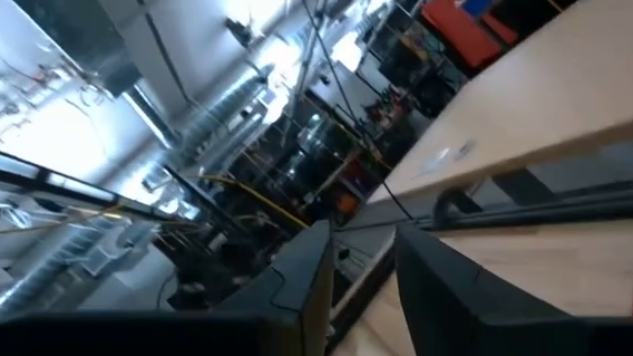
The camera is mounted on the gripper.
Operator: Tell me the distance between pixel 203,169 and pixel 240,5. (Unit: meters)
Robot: 2.010
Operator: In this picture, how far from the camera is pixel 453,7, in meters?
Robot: 3.817
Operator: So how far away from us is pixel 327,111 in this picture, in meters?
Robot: 5.008
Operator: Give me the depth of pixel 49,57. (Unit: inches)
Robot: 89.6
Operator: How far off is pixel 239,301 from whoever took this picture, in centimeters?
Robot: 6.2
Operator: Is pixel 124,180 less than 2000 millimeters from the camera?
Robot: no
